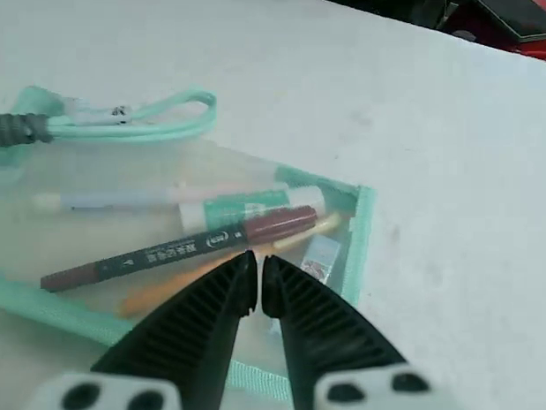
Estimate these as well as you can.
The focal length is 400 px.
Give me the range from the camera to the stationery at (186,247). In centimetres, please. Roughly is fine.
20 cm
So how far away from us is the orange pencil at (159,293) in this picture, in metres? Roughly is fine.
0.20 m
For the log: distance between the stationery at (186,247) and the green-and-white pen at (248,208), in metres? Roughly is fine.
0.04 m
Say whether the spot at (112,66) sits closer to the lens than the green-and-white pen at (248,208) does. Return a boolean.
false
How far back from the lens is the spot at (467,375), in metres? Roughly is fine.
0.21 m
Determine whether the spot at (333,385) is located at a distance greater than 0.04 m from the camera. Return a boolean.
true
